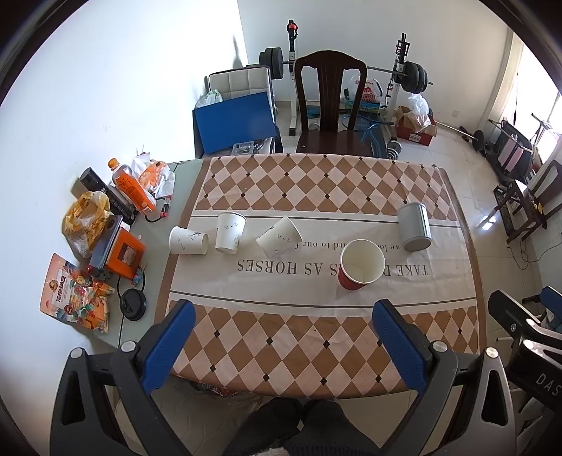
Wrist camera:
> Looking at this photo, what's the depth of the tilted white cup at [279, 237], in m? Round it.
0.48 m
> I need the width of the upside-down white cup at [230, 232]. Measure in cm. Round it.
6 cm
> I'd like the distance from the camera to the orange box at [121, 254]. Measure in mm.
474 mm
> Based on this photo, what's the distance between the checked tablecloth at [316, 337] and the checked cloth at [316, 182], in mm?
432 mm
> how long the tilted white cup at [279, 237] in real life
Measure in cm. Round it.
9 cm
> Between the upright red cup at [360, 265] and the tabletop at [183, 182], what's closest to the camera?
the upright red cup
